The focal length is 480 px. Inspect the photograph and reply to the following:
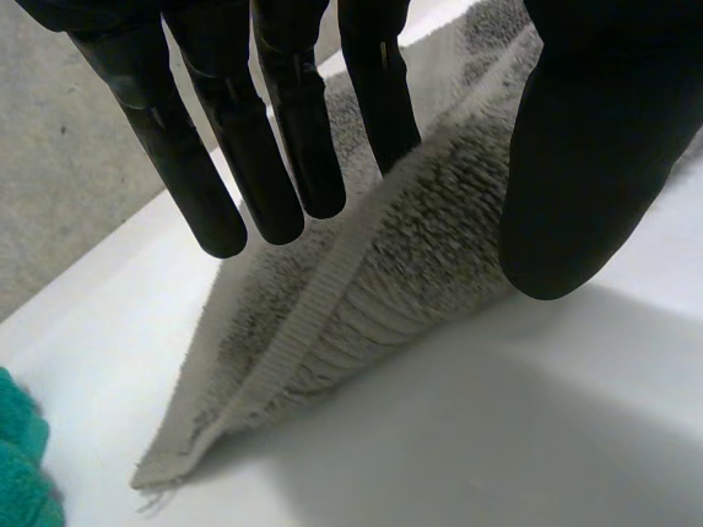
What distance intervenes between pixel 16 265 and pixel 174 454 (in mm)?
425

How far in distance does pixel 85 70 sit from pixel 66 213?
0.14 meters

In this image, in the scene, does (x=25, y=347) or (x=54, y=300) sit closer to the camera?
(x=25, y=347)

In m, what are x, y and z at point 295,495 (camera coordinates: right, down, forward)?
(-0.013, 0.055, 0.112)

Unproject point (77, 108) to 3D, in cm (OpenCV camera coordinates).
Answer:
(-26.3, -15.0, 47.1)

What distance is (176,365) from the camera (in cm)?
19.1

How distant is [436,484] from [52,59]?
0.52 m

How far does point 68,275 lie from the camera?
0.46 meters

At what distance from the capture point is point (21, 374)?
30.1cm

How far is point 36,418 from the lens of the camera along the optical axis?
0.702 feet

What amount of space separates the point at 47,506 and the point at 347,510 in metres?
0.12

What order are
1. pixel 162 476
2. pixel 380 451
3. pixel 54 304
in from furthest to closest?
pixel 54 304, pixel 162 476, pixel 380 451

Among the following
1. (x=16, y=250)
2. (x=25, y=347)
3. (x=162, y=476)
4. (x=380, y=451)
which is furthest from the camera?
(x=16, y=250)

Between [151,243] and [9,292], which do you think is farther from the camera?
[9,292]

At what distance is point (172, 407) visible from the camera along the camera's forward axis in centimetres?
16.4

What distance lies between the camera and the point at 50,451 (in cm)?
19.8

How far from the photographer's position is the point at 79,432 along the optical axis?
0.20 meters

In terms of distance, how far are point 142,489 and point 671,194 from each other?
6.84 inches

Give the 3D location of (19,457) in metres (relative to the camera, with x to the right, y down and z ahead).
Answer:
(-0.119, 0.070, 0.172)

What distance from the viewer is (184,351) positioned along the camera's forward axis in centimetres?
19.7

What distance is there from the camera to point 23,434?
0.20 meters

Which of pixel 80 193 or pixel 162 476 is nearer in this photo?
pixel 162 476

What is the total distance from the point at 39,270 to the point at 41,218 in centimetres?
5.1
